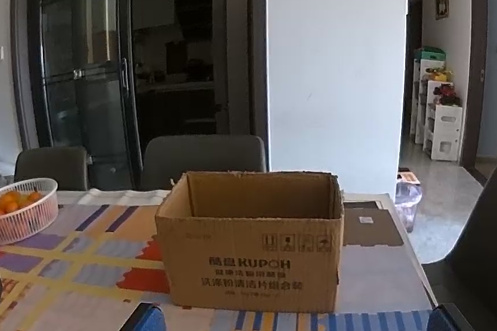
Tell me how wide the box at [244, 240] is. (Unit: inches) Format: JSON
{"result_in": 9.0}
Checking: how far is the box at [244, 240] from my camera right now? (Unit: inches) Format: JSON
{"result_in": 16.5}
